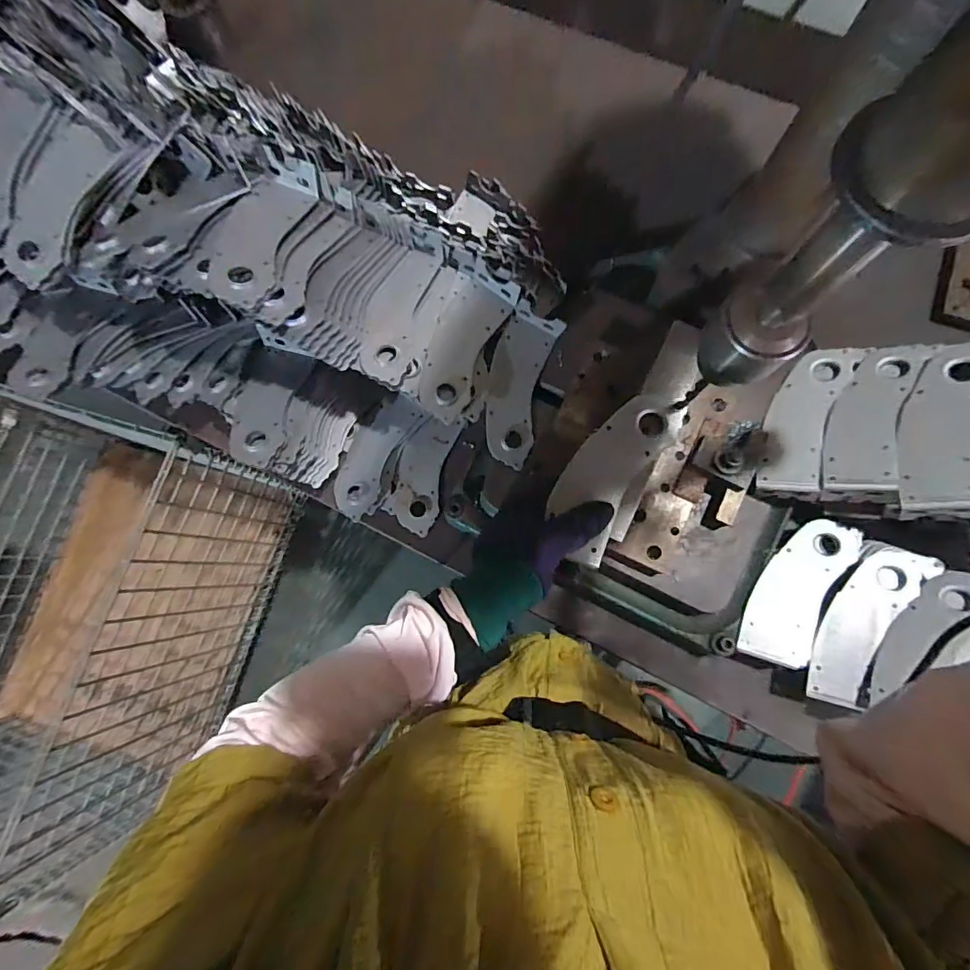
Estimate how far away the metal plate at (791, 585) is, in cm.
55.3
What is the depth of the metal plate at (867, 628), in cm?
53.0
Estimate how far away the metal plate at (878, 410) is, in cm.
52.2
